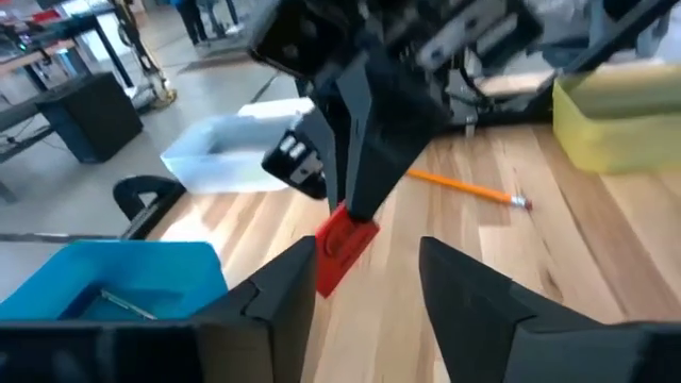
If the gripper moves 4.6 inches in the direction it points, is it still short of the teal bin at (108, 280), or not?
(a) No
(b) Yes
b
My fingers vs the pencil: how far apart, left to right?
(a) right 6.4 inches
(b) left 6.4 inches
a
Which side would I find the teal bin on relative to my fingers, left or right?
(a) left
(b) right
a
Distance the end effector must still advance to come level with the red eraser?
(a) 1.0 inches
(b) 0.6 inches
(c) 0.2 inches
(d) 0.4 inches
a
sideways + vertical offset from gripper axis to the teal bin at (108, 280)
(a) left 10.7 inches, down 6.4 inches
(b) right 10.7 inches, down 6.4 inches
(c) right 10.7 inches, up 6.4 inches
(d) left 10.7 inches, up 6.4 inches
a
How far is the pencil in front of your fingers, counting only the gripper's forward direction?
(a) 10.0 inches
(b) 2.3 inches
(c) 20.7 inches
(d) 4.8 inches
a
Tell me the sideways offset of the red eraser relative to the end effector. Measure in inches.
Left 0.4 inches.
